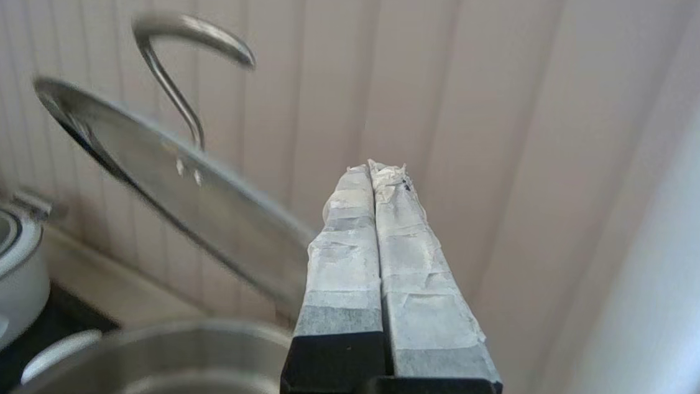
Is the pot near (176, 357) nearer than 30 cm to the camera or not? No.
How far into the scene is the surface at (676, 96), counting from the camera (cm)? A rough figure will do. 27 cm.
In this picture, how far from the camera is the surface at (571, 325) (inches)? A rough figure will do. 13 in.
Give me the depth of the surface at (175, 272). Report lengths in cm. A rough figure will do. 62 cm.
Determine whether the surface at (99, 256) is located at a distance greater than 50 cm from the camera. Yes.
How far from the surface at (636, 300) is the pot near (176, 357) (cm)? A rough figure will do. 46 cm.
